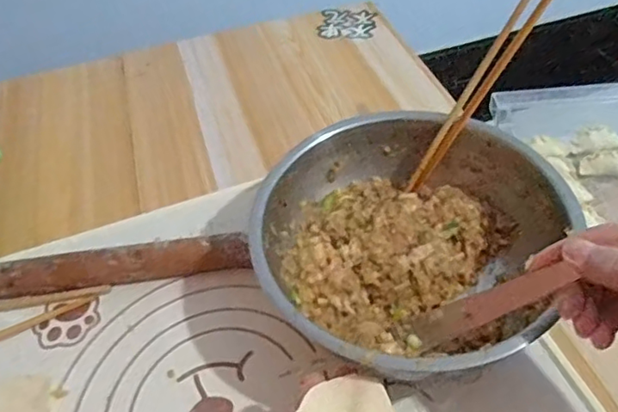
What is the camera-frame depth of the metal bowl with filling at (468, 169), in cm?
44.2
